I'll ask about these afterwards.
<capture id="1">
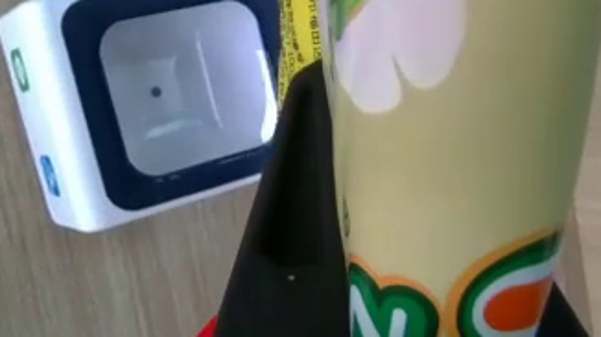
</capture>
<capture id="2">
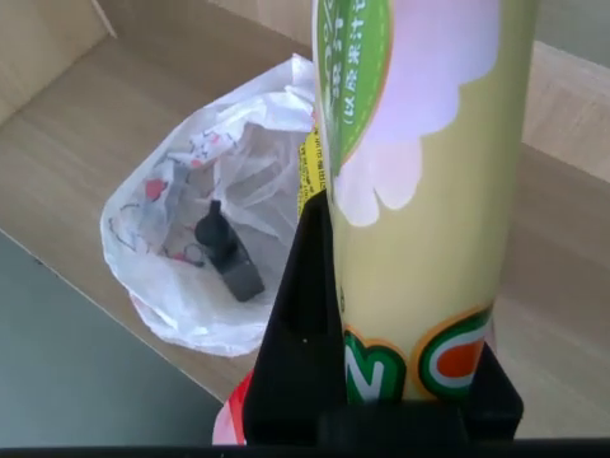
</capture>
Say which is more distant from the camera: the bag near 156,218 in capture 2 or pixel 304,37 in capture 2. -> Pixel 304,37 in capture 2.
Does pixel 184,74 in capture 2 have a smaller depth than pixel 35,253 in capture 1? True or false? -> False.
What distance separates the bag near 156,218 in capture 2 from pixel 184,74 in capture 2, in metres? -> About 0.240 metres.
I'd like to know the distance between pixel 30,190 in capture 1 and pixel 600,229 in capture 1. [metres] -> About 0.364 metres.
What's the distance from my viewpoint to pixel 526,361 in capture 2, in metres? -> About 0.446 metres.
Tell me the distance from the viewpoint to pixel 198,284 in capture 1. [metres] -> About 0.324 metres.
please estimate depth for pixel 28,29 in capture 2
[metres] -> About 0.581 metres.
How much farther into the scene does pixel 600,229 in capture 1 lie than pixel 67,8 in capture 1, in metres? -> About 0.190 metres.
